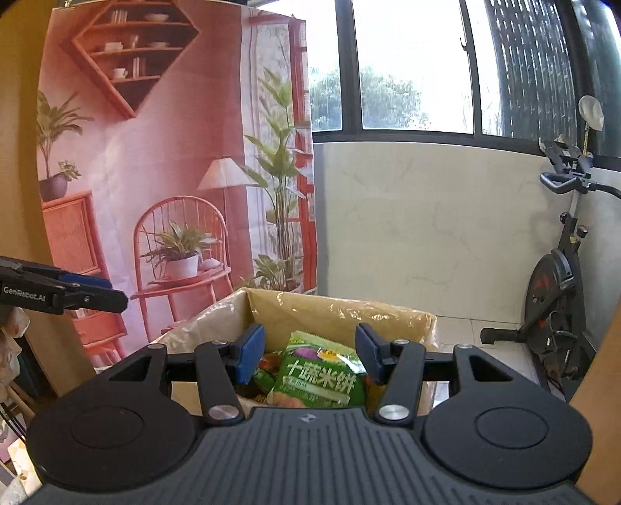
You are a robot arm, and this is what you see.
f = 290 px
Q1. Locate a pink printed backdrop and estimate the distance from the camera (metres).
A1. (155, 155), 0.92 m

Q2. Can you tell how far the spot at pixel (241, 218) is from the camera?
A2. About 1.24 m.

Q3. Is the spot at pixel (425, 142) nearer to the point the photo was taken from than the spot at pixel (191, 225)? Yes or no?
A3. No.

